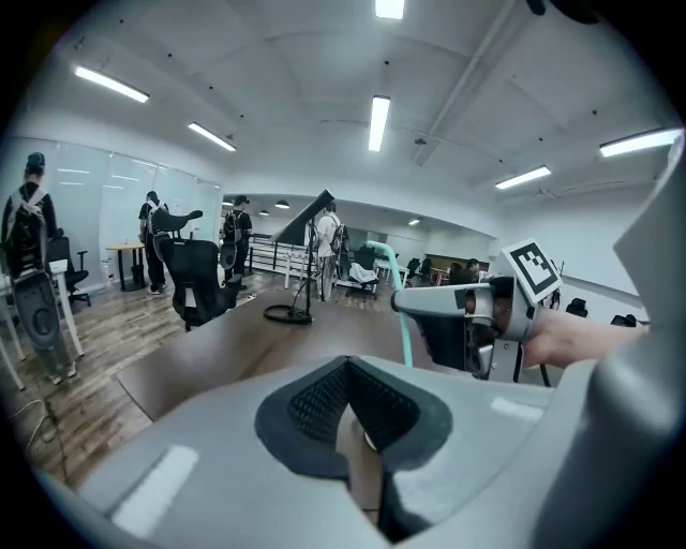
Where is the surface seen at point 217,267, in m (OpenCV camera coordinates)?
(-0.912, -0.062, 0.980)

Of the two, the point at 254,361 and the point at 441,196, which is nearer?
the point at 254,361

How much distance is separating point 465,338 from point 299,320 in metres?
0.556

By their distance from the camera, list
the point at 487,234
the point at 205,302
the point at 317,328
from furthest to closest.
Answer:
the point at 487,234, the point at 205,302, the point at 317,328

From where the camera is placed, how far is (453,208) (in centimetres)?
336.3

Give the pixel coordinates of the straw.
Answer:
(406,345)

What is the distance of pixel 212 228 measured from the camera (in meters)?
3.612

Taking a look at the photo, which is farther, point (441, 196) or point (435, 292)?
point (441, 196)

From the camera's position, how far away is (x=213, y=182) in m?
3.187

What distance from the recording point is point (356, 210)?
4888mm

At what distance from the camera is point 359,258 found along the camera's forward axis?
137.87 inches

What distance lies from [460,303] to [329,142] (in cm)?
431.1

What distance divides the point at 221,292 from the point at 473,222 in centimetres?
500.0

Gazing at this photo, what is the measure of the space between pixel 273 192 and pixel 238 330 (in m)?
4.128

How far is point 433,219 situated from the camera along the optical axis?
3.545m

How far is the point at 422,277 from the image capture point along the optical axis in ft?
17.843

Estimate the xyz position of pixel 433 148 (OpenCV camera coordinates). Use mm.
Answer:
(1704, -2465, 2410)

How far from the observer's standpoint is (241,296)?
234.3 cm
